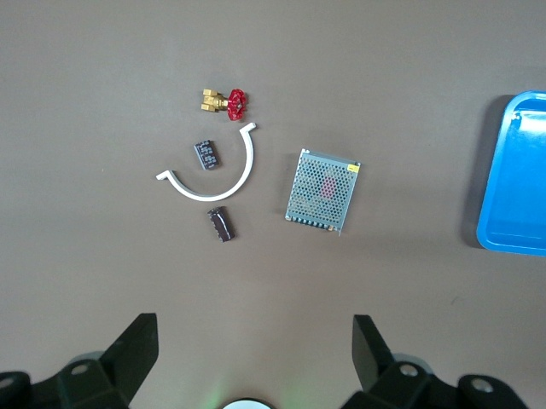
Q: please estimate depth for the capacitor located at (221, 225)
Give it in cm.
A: 59.7 centimetres
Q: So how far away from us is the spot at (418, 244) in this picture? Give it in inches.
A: 23.7 inches
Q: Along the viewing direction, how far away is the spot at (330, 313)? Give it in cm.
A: 64.3 centimetres
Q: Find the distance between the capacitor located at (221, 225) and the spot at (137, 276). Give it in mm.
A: 213 millimetres
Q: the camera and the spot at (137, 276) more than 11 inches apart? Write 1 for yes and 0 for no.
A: 1
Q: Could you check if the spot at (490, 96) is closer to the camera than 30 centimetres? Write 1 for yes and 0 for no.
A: 0
